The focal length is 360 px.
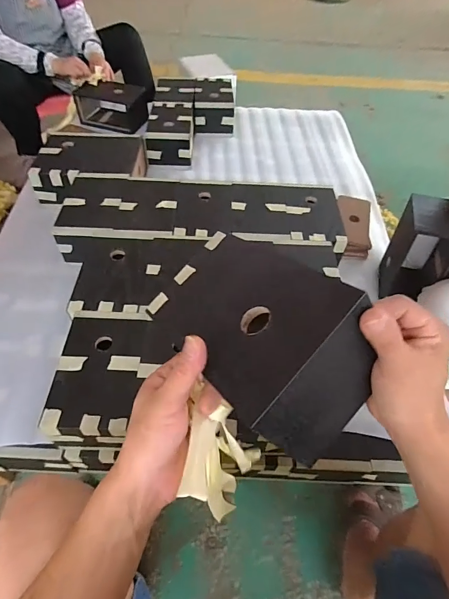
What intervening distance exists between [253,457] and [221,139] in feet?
4.056

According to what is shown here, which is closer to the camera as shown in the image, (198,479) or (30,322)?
(198,479)

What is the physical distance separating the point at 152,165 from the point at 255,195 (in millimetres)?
439

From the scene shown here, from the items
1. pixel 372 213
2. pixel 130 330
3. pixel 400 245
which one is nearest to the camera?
pixel 130 330

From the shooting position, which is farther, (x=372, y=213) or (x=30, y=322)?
(x=372, y=213)

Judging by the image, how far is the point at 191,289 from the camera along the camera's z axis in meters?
0.740

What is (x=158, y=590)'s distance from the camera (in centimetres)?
70.1

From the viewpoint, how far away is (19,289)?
0.834 meters

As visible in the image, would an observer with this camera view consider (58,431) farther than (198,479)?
Yes

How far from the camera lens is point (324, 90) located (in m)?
2.423

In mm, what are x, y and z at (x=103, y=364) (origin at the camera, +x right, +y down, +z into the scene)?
(-205, 111, 610)

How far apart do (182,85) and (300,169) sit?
0.592 m

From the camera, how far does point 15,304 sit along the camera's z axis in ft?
2.649

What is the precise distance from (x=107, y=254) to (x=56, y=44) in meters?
1.240

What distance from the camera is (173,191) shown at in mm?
930

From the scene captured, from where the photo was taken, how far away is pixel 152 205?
88.4 cm

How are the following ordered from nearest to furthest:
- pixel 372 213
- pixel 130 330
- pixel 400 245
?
pixel 130 330
pixel 400 245
pixel 372 213

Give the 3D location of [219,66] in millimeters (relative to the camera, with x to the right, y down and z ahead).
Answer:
(-22, -1049, 1615)

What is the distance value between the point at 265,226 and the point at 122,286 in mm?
365

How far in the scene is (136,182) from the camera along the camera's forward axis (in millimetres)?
942

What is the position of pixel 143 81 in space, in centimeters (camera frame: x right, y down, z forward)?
(-36.2, -97.3, 160.8)

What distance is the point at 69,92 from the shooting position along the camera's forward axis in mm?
1460

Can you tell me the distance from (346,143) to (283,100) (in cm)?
118.1
